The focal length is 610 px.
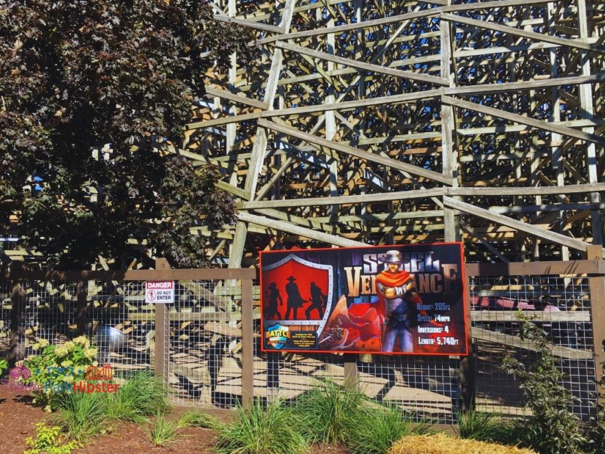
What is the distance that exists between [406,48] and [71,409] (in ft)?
55.6

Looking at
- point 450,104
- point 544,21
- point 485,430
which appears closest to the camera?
point 485,430

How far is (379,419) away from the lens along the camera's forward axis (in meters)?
6.38

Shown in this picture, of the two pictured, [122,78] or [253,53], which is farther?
[253,53]

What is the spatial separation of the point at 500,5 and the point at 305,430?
8530 mm

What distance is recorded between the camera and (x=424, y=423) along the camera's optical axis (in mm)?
6657

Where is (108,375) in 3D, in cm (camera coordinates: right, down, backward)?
(-255, 195, -800)

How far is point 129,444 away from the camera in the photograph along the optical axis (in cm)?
686

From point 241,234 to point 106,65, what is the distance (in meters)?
4.54

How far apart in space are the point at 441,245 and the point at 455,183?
117 inches

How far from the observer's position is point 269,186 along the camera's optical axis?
12.1 meters

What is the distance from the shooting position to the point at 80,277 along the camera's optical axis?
9.21 metres

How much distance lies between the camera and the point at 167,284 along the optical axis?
847 centimetres

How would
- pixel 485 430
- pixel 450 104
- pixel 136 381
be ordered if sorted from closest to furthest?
pixel 485 430 → pixel 136 381 → pixel 450 104

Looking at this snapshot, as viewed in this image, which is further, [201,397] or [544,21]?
[544,21]

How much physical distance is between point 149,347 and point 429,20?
15.3 meters

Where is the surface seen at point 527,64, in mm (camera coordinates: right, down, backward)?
(6298, -4564, -17102)

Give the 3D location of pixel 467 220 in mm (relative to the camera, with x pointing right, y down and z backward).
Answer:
(3926, -163, -14517)

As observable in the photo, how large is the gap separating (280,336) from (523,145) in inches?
455

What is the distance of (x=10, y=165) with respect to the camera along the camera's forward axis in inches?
323

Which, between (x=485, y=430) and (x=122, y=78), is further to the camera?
(x=122, y=78)

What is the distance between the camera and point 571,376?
6870mm

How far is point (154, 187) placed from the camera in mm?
9619
